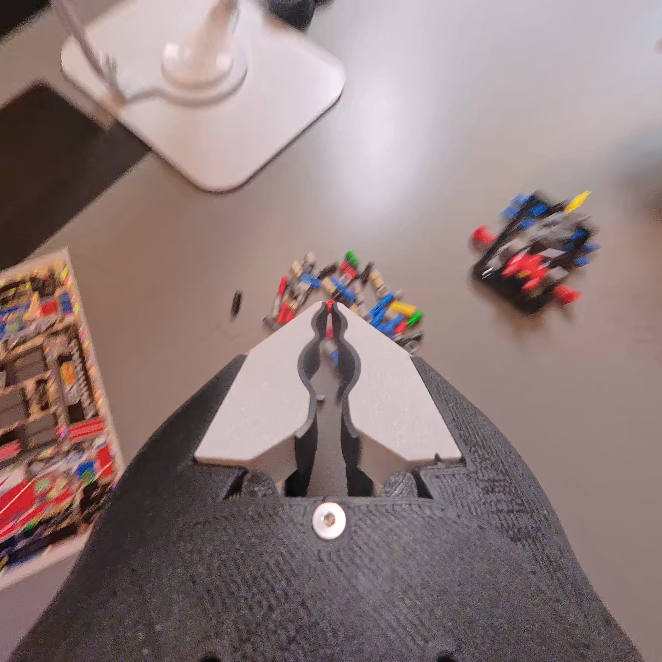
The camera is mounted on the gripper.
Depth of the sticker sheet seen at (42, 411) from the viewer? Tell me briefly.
The depth of the sticker sheet seen at (42, 411) is 18.8 centimeters.

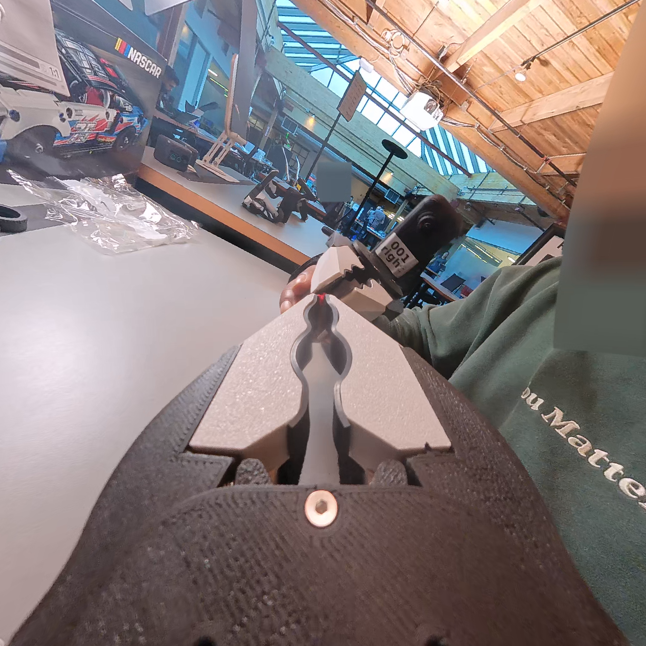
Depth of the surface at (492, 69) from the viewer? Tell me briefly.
The depth of the surface at (492, 69) is 366.4 centimeters.

